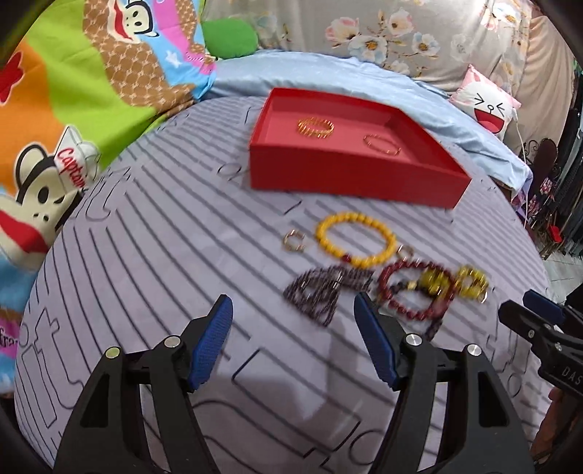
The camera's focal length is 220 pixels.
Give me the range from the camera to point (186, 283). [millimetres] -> 144 millimetres
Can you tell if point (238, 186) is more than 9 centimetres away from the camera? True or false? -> True
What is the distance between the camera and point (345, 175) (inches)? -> 7.6 inches
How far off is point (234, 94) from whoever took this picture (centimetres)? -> 46.4 centimetres
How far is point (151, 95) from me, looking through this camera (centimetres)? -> 32.0 centimetres
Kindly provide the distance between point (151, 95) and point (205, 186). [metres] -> 0.325 metres
